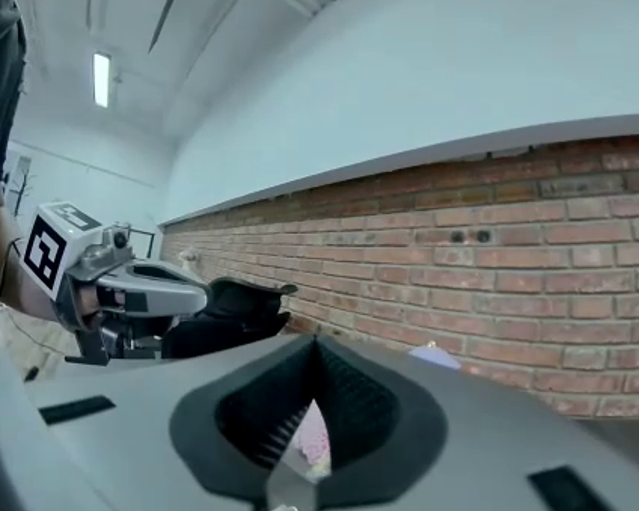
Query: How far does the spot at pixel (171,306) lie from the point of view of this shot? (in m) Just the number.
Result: 0.193
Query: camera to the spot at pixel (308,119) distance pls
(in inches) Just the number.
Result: 36.4
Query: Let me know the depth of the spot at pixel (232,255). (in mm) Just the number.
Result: 1490
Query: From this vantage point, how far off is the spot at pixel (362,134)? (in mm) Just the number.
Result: 701
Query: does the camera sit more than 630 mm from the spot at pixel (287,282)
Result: yes
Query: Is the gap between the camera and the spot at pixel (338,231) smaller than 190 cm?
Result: yes
